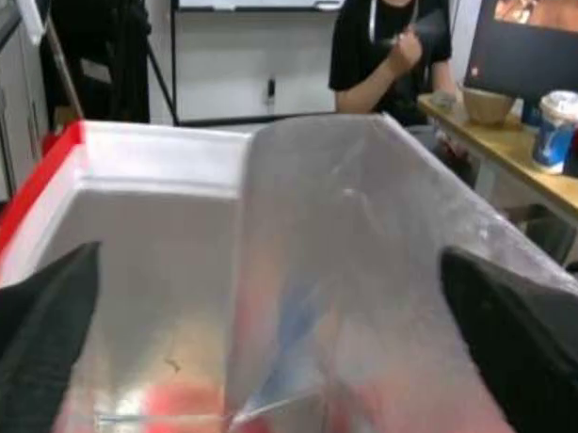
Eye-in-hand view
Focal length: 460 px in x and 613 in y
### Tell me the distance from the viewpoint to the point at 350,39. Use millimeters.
1754 millimeters

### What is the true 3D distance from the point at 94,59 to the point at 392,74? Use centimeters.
146.4 centimeters

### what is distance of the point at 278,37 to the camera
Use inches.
104.1 inches

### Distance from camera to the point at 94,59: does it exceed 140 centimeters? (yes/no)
yes

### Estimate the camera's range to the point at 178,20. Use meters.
2.402 meters

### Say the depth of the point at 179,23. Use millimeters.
2407 millimeters

